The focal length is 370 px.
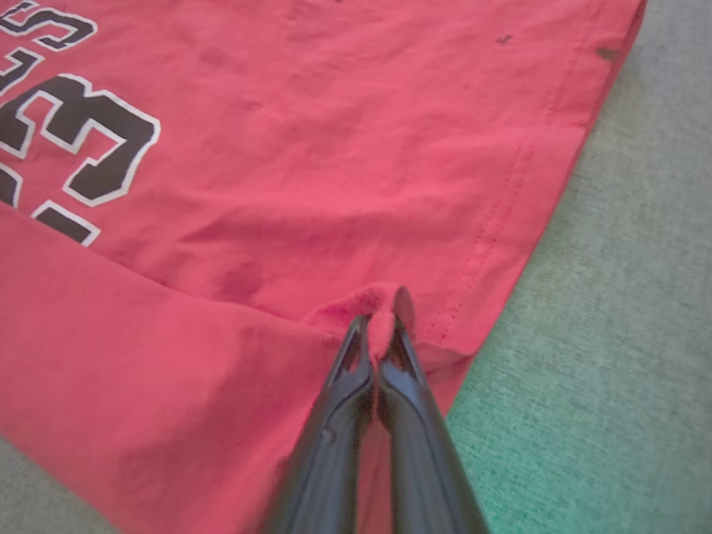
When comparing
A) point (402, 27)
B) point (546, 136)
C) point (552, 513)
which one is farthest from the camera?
point (402, 27)

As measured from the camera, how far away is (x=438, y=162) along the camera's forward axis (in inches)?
5.06

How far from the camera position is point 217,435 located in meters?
0.098

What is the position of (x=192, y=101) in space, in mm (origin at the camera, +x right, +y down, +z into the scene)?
(-63, -64, 149)

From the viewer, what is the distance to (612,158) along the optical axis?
129mm

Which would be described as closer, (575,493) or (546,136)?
(575,493)

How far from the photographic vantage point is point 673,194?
0.399 feet

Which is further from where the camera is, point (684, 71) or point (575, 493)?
point (684, 71)

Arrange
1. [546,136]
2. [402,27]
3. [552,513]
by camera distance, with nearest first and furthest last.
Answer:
[552,513]
[546,136]
[402,27]

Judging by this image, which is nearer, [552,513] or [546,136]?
[552,513]

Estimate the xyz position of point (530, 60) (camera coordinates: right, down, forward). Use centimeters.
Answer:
(6.7, -7.9, 14.1)

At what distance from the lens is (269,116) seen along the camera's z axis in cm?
14.2

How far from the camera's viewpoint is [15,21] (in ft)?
0.624

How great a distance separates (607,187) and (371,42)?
10.7 centimetres

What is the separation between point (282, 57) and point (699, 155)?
0.161 metres

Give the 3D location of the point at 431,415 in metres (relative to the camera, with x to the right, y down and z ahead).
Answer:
(0.014, 0.028, 0.066)

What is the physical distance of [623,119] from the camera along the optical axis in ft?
0.441

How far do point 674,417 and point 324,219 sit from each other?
12.3 cm

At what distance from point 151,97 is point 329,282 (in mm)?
109

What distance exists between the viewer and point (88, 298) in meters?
0.117

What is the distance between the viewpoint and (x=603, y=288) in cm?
11.3

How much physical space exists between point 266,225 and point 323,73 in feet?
0.224

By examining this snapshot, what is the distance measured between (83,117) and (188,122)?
0.047 meters
